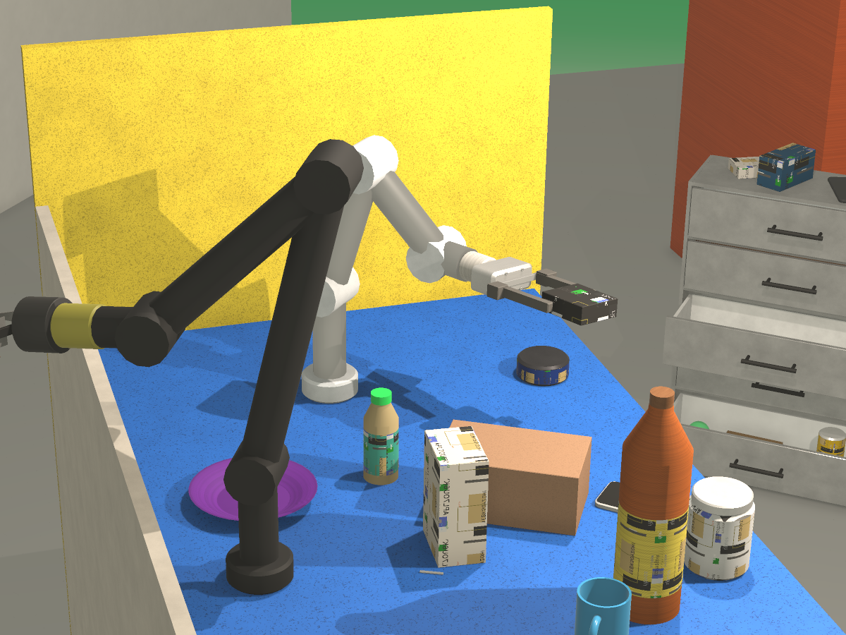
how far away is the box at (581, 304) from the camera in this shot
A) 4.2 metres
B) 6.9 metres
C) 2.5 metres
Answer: C) 2.5 metres
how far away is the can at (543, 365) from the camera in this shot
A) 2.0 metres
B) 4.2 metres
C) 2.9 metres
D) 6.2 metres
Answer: C) 2.9 metres
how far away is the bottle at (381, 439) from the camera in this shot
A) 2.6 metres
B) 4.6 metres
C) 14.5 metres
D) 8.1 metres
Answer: A) 2.6 metres
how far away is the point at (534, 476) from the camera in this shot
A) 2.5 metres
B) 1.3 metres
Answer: A) 2.5 metres
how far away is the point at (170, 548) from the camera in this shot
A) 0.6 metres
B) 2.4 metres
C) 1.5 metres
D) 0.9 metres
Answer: B) 2.4 metres
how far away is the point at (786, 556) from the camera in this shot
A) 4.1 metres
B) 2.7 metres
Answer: A) 4.1 metres
